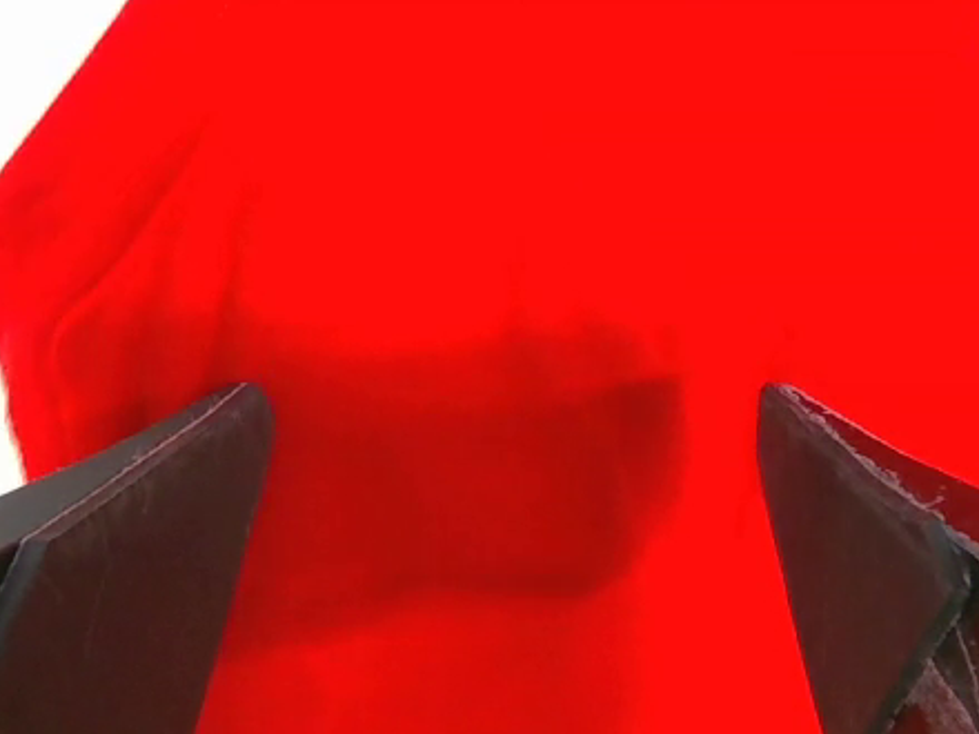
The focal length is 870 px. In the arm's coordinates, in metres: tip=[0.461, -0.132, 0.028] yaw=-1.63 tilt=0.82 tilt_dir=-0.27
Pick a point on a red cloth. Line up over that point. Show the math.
Red cloth: at (570, 81)
Where the gripper would land: (503, 397)
Gap right in the image ≈ 0.013 m
Gap up in the image ≈ 0.057 m
Image right, in the arm's axes = (cos(yaw), sin(yaw)) = (cos(-1.63), sin(-1.63)) = (-0.059, -0.998)
Image up, in the arm's axes = (-sin(yaw), cos(yaw)) = (0.998, -0.059)
Move = gap right × image right + gap up × image up = 0.013 × (-0.059, -0.998) + 0.057 × (0.998, -0.059) = (0.056, -0.016) m
Goal = tip + move = (0.461, -0.132) + (0.056, -0.016) = (0.517, -0.148) m
Length of the move = √(0.056² + (-0.016)²) = 0.058 m
Lined up before moving (within 0.02 m)? 0.058 ≥ 0.02, so no
